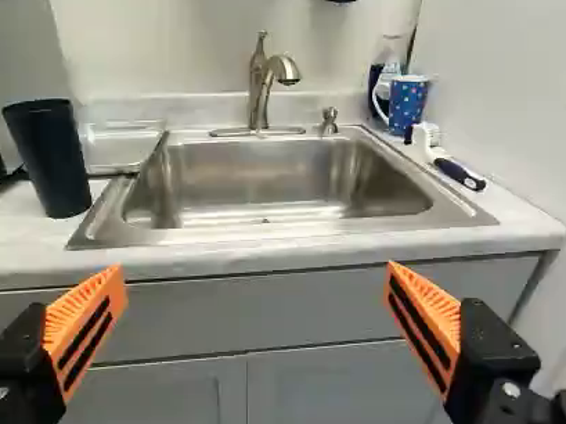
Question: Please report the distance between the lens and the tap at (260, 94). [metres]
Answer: about 0.82 m

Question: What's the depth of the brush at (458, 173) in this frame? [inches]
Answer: about 24 in

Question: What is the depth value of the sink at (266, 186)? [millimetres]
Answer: about 905 mm

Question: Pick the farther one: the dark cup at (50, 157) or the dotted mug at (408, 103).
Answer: the dotted mug

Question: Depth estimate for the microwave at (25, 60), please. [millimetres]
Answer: about 650 mm

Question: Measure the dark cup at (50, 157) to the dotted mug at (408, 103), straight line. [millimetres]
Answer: about 789 mm

